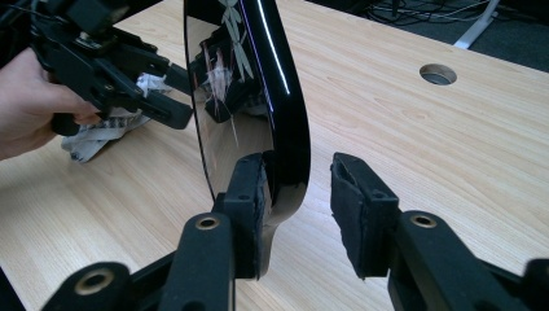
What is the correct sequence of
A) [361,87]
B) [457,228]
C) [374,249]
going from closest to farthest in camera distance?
[374,249], [457,228], [361,87]

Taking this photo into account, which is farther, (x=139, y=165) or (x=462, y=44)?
(x=462, y=44)

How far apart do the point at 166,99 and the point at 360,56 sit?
31.4cm

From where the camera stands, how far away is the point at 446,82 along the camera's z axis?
0.391 metres

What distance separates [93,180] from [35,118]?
0.101 m

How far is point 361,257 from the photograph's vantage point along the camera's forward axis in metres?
0.076

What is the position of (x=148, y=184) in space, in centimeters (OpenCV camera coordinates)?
(-14.1, 3.3, 31.5)

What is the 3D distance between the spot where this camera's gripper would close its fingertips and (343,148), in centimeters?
23.0

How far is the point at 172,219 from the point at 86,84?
14.5 cm

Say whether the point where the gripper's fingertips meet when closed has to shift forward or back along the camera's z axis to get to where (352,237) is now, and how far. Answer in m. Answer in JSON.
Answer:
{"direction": "back", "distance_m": 0.031}

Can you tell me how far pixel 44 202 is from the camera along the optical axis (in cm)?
30.9

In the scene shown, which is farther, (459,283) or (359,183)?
(359,183)

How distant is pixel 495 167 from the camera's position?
0.302 meters

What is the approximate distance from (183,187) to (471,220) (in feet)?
0.966

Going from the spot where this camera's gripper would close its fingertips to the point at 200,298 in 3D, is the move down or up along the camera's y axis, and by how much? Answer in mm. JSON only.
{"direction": "down", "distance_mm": 18}

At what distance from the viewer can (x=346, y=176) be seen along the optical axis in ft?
0.294

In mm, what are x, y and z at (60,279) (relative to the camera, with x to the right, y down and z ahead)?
(-197, 114, 257)

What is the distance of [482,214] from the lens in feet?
0.890

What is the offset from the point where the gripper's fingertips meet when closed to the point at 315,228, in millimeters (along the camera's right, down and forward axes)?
(31, 64, 160)

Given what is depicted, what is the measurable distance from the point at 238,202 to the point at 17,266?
322 mm

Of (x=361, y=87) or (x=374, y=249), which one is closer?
(x=374, y=249)

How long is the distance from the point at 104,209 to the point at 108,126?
0.097 metres

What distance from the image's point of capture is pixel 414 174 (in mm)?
303

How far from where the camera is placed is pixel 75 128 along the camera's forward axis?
0.280m

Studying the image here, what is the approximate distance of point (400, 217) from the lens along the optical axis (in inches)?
2.77

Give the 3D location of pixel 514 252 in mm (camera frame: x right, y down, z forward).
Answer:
(214, 86, 249)

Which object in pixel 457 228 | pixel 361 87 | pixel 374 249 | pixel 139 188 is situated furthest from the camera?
pixel 361 87
